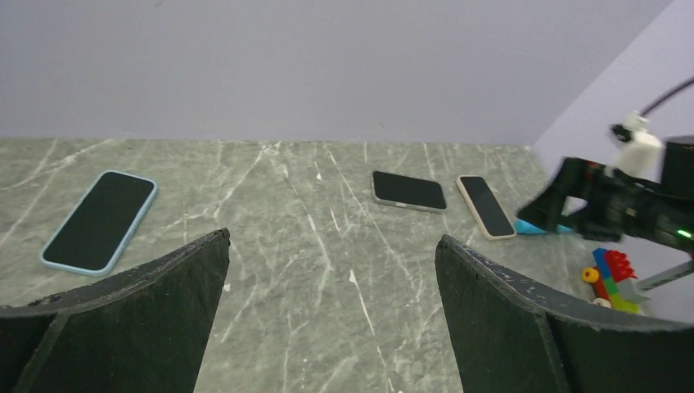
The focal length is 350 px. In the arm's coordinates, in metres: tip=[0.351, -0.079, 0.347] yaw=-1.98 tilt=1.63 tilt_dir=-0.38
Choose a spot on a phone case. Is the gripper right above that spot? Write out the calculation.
Phone case: at (49, 264)
Spot straight below the gripper: below the picture
Gap right in the picture ≈ -0.251 m
Gap up in the picture ≈ 0.124 m
Picture right, in the arm's axes = (cos(yaw), sin(yaw)) = (cos(-1.98), sin(-1.98)) = (-0.398, -0.917)
Picture up, in the arm's axes = (-sin(yaw), cos(yaw)) = (0.917, -0.398)
Move = gap right * picture right + gap up * picture up = -0.251 * (-0.398, -0.917) + 0.124 * (0.917, -0.398) = (0.214, 0.181) m
Goal = tip + move = (0.351, -0.079) + (0.214, 0.181) = (0.565, 0.102) m
Length of the move = sqrt(0.214^2 + 0.181^2) = 0.280 m
Lined up (within 0.02 m)? 0.280 >= 0.02, so no
